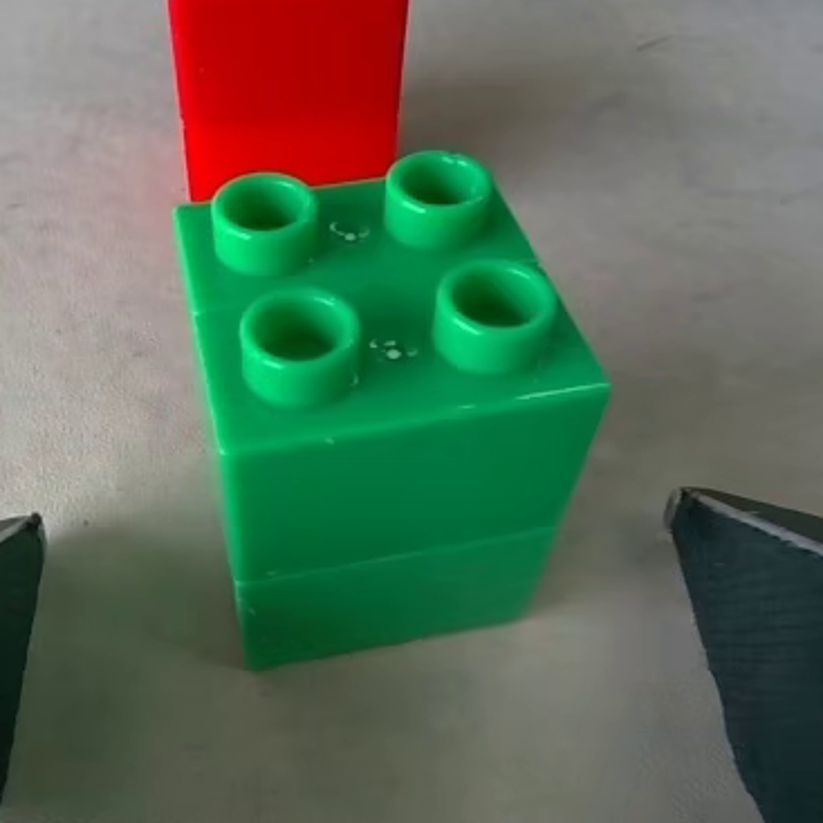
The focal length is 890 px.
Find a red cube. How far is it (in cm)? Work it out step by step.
Location: (290, 63)
Edges: (176, 78), (402, 78)
Size in the image = 402 - 176 = 226 px
Actual size ≈ 3.0 cm
Depth = focal length * actual size / size in the image = 890 * 3.0 / 226 = 11.8 cm
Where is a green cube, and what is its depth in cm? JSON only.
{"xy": [389, 400], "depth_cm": 7.1}
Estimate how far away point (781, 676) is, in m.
0.077
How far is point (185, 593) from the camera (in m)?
0.099
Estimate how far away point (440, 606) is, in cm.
9.1
